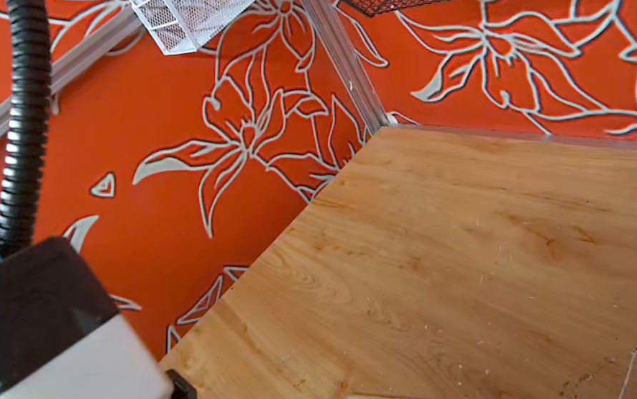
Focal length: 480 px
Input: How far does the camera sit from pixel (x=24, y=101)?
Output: Somewhere near 4.3 inches.
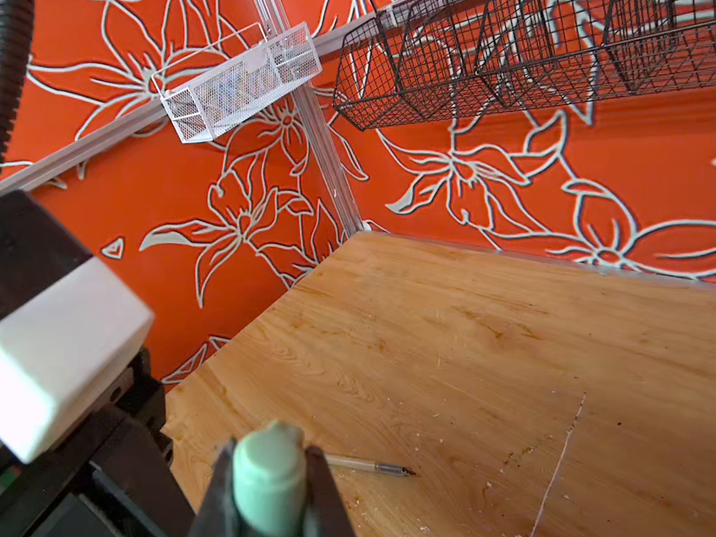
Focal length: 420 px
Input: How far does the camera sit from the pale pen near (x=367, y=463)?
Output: Somewhere near 20.2 inches.
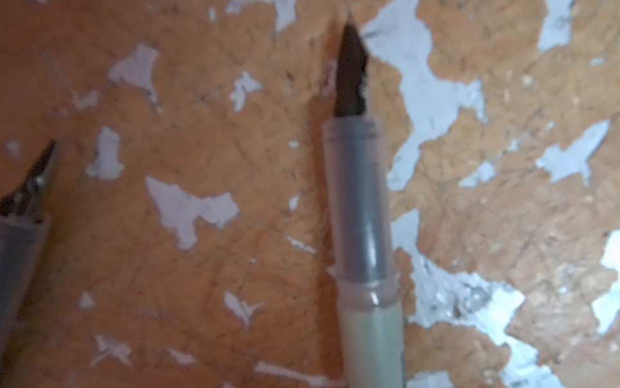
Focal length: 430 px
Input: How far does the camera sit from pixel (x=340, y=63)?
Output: Somewhere near 3.0 inches.
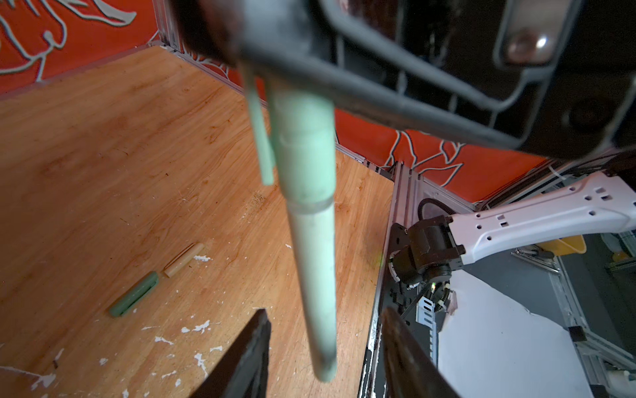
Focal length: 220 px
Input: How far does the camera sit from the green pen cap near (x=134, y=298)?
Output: Somewhere near 11.3 inches.
